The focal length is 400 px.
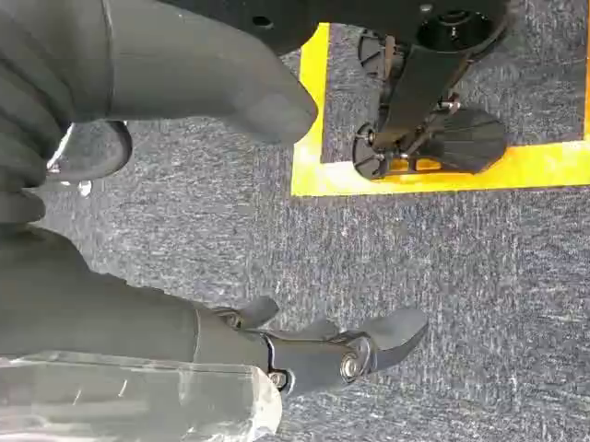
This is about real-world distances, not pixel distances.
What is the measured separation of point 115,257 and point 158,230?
0.157 meters

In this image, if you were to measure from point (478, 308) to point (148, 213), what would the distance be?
2.423 feet

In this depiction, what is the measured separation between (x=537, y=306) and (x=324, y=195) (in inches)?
14.55

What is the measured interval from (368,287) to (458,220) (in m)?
0.175

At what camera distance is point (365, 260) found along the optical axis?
25.33 inches

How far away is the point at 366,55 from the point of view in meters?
0.684

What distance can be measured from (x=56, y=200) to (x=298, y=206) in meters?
0.818

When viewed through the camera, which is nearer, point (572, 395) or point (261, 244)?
point (572, 395)

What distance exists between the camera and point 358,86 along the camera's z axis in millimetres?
700

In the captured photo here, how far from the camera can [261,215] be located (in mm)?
773

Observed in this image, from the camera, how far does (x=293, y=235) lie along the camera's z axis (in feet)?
2.382

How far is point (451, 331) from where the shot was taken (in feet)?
1.820

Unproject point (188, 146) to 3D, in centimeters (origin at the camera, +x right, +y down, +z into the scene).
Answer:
(-23.7, -16.6, 91.0)

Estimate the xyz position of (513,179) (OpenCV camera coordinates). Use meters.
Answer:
(0.306, -0.059, 0.538)

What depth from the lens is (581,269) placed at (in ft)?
1.580

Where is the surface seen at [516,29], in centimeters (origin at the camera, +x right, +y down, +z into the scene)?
(32.4, -28.1, 56.1)

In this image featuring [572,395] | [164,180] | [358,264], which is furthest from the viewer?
[164,180]

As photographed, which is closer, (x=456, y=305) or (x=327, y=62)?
(x=456, y=305)

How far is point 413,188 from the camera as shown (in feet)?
2.020

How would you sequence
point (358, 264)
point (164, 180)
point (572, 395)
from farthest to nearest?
point (164, 180) > point (358, 264) > point (572, 395)

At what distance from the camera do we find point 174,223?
90.0cm

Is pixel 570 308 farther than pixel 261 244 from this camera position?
No

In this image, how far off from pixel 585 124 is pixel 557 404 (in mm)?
363
